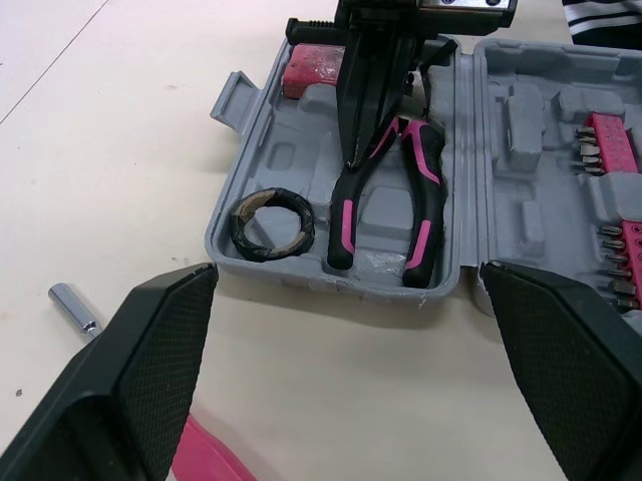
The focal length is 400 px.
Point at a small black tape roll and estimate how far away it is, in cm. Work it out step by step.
Position in the image: (271, 197)
Edge pixels: (230, 231), (312, 217)
Size in pixels = √((312 - 230)² + (231 - 217)²) = 83 px
Physical size ≈ 4.2 cm
Depth = focal length × physical size / size in pixels = 400 × 4.2 / 83 = 20.2 cm
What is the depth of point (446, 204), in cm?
20.3
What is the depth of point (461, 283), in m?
0.191
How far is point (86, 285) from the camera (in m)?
0.214
